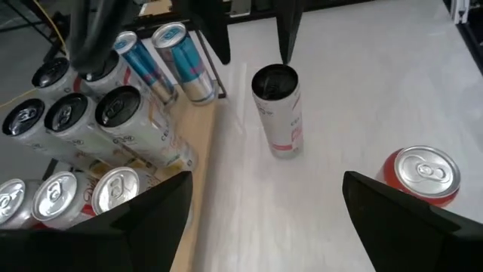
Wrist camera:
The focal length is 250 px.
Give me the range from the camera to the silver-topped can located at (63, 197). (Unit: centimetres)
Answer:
26.1 centimetres
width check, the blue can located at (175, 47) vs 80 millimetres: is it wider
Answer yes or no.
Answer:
no
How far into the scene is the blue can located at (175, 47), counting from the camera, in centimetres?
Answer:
32.6 centimetres
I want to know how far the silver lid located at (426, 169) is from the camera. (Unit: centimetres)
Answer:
23.2 centimetres
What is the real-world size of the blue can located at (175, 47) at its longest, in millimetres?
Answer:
138 millimetres
